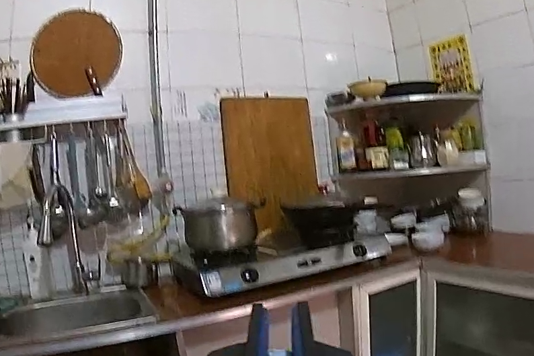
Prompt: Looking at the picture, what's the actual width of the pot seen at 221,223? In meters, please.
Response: 0.23 m

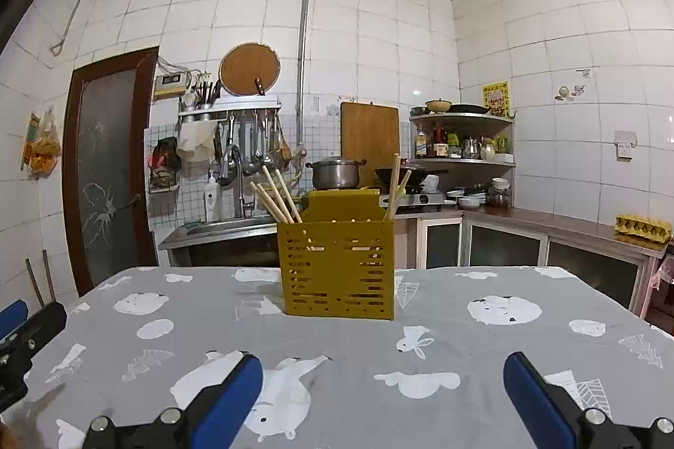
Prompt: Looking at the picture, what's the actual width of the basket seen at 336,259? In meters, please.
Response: 0.15 m

